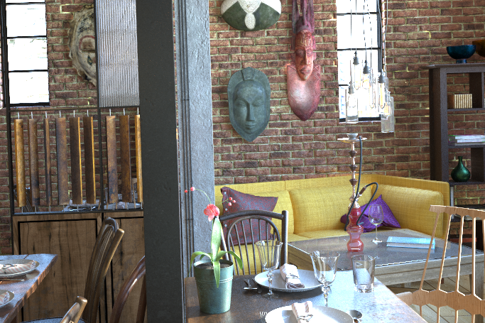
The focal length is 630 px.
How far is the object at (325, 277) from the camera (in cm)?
206.3
